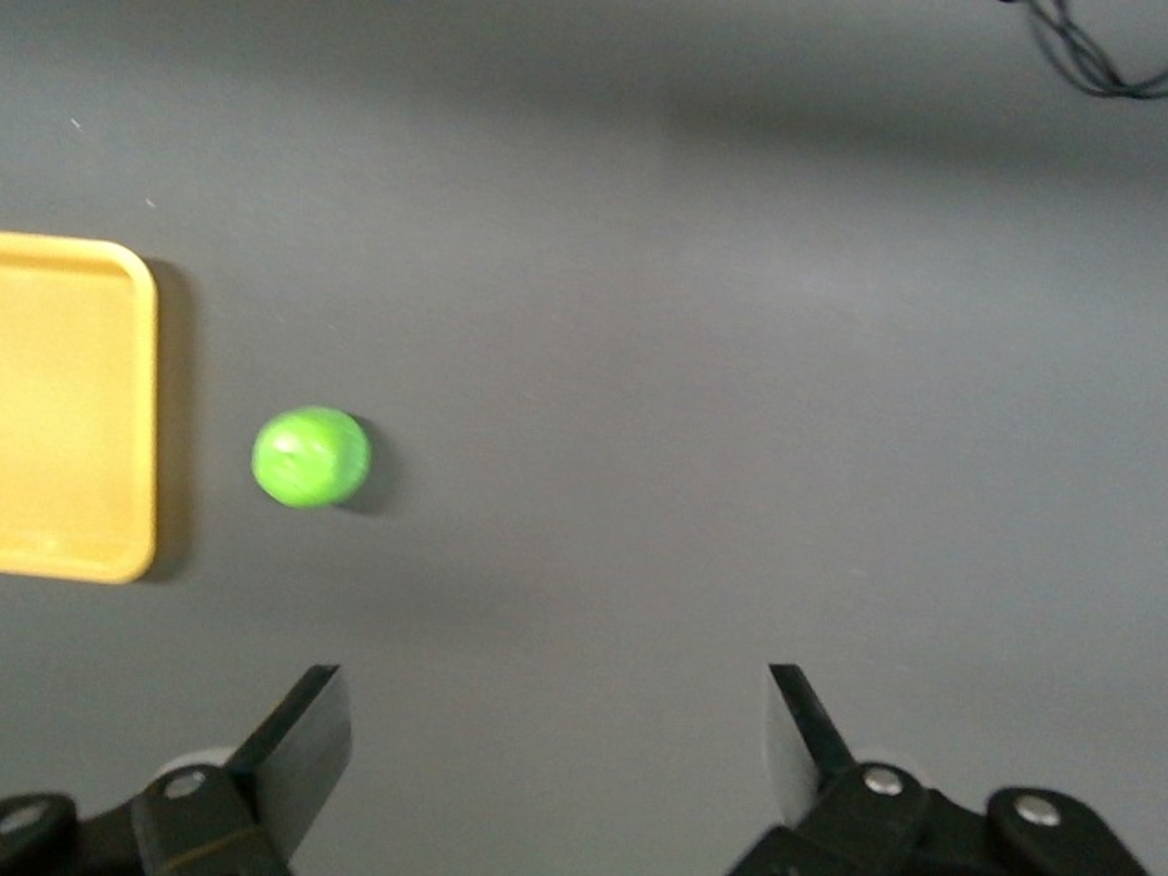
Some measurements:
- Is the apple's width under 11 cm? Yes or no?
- Yes.
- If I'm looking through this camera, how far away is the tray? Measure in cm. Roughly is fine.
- 57 cm.
